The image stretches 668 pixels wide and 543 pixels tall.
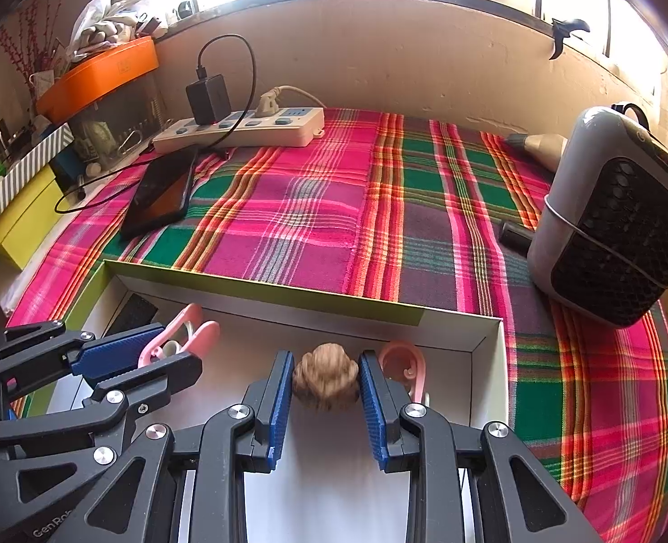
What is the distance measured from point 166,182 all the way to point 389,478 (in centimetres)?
31.9

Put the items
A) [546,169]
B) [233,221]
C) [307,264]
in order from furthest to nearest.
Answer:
[546,169] → [233,221] → [307,264]

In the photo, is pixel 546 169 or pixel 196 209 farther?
pixel 546 169

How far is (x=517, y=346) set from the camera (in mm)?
133

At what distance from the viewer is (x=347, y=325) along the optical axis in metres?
0.134

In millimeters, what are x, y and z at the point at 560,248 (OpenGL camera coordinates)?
(131, 16, -121)

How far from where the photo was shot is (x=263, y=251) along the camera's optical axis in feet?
0.609

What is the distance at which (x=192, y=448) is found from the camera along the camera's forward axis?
2.39 inches

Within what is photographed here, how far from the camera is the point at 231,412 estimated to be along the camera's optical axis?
0.243 ft

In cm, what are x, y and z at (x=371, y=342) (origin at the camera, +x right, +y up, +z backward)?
(1.9, -3.7, -13.9)

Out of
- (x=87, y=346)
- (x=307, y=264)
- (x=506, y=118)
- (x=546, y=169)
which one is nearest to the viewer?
(x=87, y=346)

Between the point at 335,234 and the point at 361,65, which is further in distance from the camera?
the point at 361,65

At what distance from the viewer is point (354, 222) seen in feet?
0.653

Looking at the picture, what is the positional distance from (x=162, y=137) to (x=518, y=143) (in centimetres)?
49.6

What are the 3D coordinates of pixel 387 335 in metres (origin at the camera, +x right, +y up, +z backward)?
(0.027, -0.031, -0.133)

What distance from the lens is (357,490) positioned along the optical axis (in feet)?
0.307

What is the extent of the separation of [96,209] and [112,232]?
10.0 centimetres

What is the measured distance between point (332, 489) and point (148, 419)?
0.347ft

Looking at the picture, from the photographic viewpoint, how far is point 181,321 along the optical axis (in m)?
0.125

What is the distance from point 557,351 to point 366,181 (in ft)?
0.661

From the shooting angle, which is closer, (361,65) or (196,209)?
(196,209)

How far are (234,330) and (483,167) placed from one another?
0.292 metres

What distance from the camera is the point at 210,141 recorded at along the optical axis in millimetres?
305
